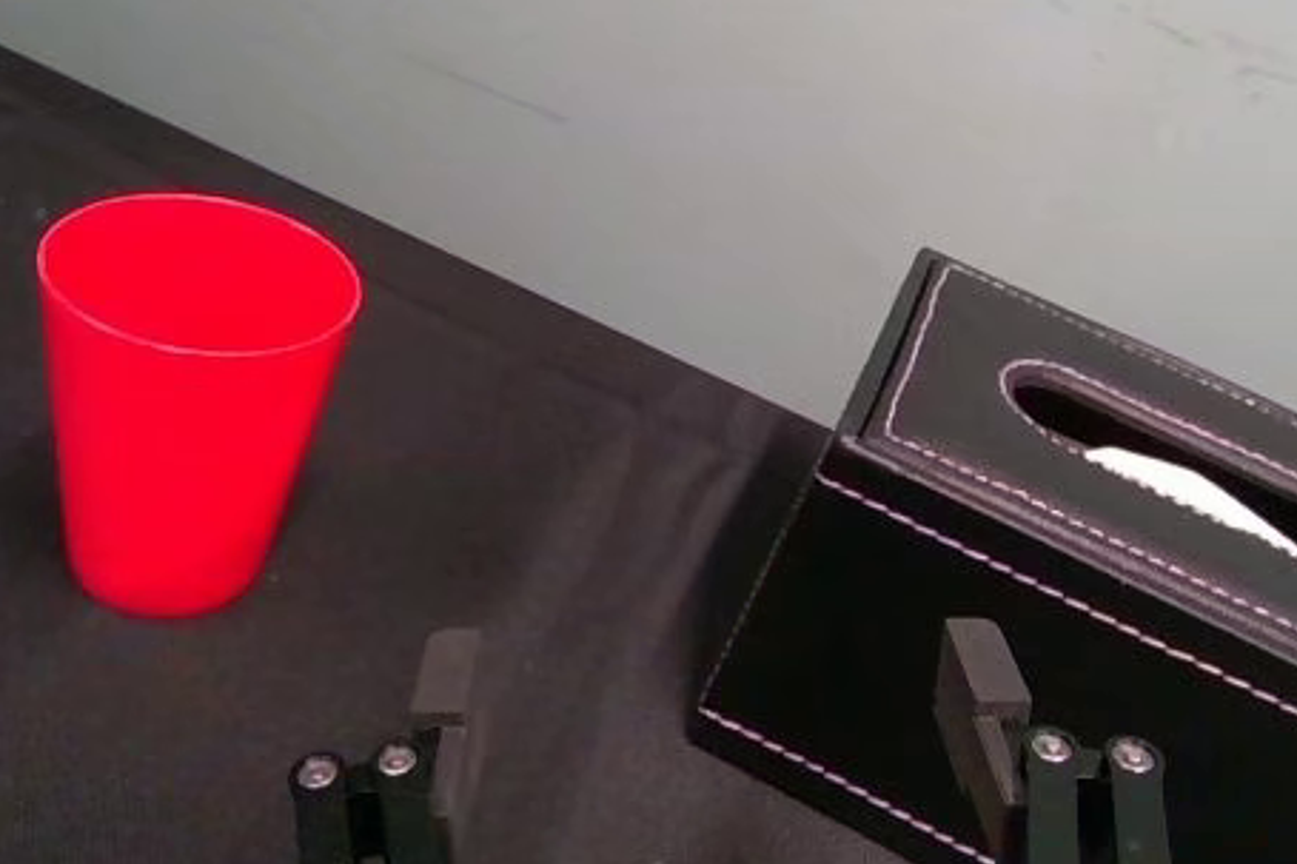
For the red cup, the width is 5 cm.
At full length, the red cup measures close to 9 cm.
